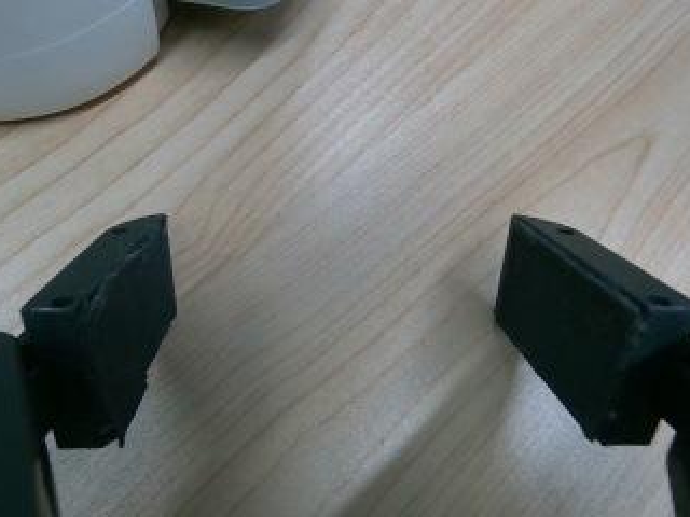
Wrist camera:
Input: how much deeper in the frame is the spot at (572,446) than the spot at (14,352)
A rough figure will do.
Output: about 41 mm
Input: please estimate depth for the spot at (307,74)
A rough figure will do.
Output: about 133 mm
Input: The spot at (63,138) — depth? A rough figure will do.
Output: about 116 mm
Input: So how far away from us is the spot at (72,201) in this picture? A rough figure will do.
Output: about 110 mm
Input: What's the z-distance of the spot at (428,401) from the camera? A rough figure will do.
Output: about 99 mm
